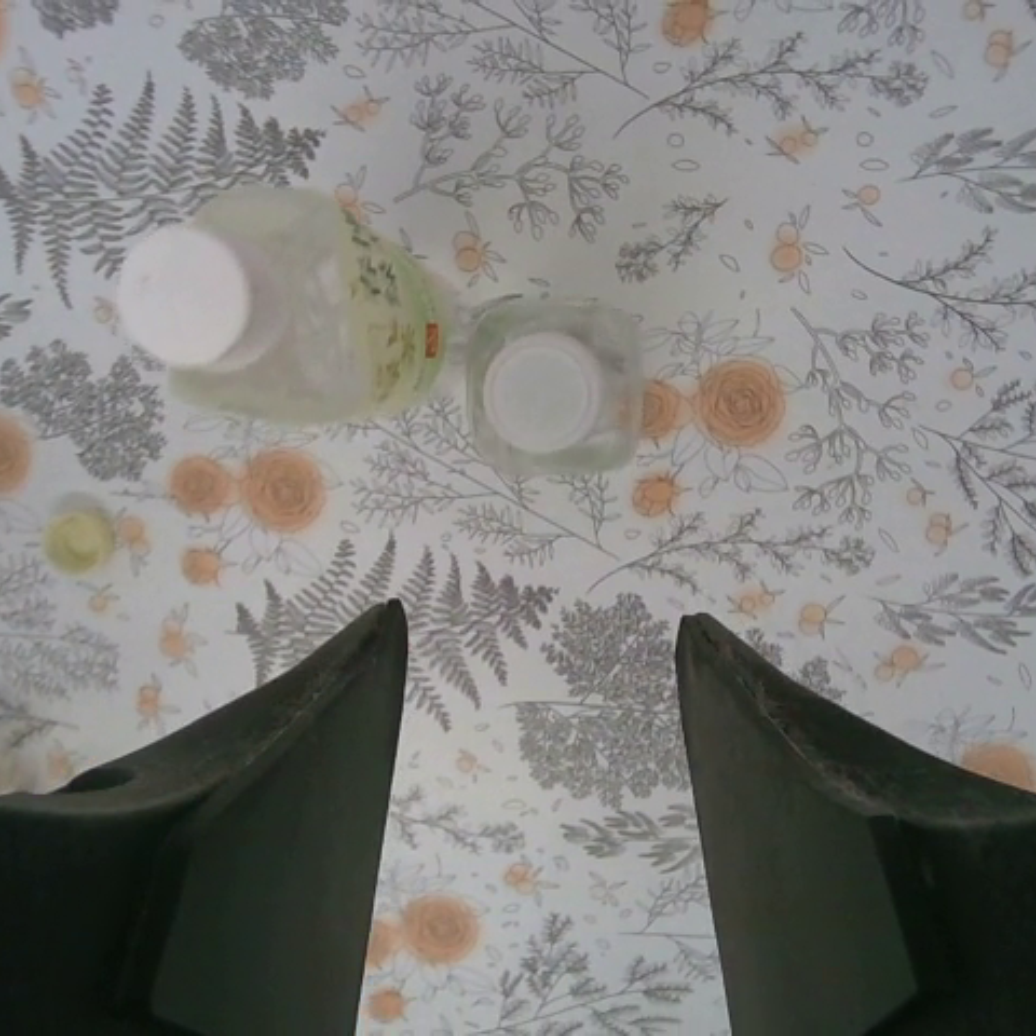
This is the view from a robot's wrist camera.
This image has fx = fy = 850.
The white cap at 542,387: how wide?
32 mm.

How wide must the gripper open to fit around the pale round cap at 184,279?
29 mm.

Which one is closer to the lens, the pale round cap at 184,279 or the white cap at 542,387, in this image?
The pale round cap.

